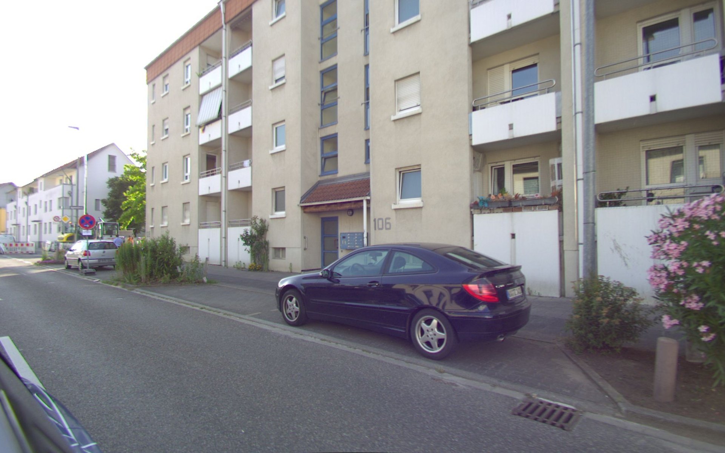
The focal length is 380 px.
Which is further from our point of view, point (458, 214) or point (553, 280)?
point (458, 214)

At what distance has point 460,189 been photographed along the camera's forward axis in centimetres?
1037

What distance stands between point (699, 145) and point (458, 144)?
5166 mm

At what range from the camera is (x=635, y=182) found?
28.8 feet

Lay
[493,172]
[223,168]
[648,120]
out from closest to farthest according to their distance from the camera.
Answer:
[648,120]
[493,172]
[223,168]

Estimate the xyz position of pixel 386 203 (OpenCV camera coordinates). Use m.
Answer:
(0.96, -0.67, 12.07)

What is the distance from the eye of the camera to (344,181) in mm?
14680

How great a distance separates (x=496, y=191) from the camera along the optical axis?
11.4m

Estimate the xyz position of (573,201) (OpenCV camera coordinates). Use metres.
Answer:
(4.90, -0.52, 8.51)

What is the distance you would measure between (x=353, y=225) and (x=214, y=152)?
1175 centimetres

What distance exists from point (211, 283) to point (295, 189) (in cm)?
488

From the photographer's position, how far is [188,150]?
21.8 metres

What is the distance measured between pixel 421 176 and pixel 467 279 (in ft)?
24.7

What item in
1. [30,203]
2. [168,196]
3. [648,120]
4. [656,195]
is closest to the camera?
[648,120]

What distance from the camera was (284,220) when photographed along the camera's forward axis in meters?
15.6

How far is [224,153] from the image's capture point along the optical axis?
1893 cm

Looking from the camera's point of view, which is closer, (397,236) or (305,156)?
(397,236)

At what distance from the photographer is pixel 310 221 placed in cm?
1531

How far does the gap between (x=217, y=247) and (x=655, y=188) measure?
58.1ft

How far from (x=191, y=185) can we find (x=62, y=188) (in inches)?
1366

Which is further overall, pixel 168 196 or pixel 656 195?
pixel 168 196

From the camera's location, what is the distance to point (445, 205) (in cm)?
1065

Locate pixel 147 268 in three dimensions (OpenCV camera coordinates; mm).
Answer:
(-6591, 1326, 11869)
